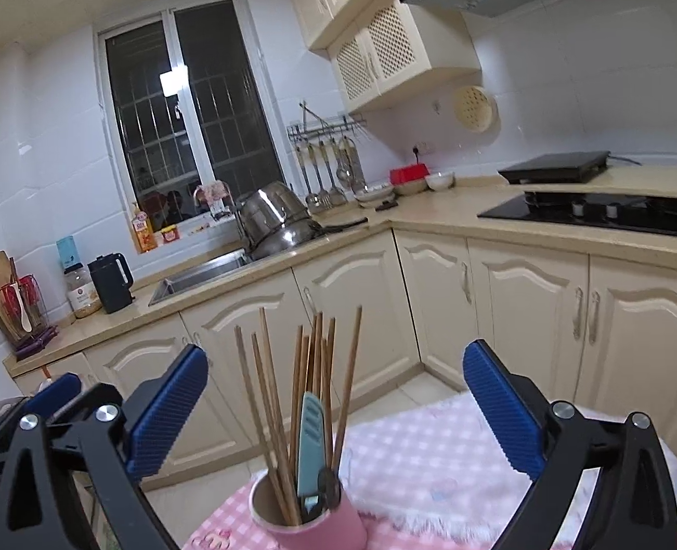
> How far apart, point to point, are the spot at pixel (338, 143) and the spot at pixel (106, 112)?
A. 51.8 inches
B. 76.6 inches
A. 51.8 inches
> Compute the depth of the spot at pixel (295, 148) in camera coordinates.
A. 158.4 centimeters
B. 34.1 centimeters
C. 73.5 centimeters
A. 158.4 centimeters
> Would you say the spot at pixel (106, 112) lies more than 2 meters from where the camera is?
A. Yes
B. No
B. No
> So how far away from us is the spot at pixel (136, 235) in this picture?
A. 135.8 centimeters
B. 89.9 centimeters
A. 135.8 centimeters
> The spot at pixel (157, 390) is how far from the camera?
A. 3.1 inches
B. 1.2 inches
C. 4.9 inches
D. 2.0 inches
A. 3.1 inches
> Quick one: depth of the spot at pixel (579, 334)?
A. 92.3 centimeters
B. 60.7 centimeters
B. 60.7 centimeters
